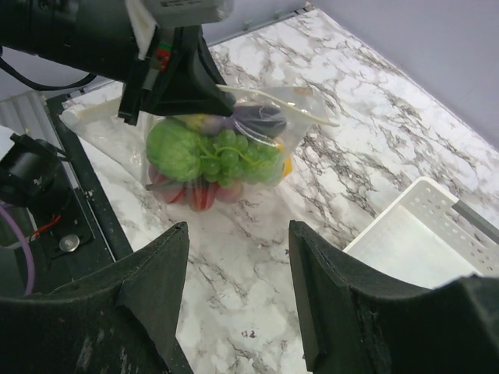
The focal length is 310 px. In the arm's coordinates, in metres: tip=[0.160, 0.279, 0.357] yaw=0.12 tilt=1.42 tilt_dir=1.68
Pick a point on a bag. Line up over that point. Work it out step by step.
Bag: pixel (195, 160)
Where the gripper would land: (235, 325)
Error right in the picture ~ -0.046 m
Error up in the picture ~ 0.128 m
Picture right, in the arm's axes = (cos(yaw), sin(yaw)) = (cos(0.12), sin(0.12)) = (0.993, 0.120)
Picture up, in the arm's axes = (-sin(yaw), cos(yaw)) = (-0.120, 0.993)
Move = error right * picture right + error up * picture up = -0.046 * (0.993, 0.120) + 0.128 * (-0.120, 0.993) = (-0.061, 0.122) m
New position = tip + move = (0.160, 0.279) + (-0.061, 0.122) = (0.099, 0.401) m
Length of the move = sqrt((-0.061)**2 + 0.122**2) = 0.136 m
Lined up already (within 0.02 m)? 0.136 >= 0.02, so no
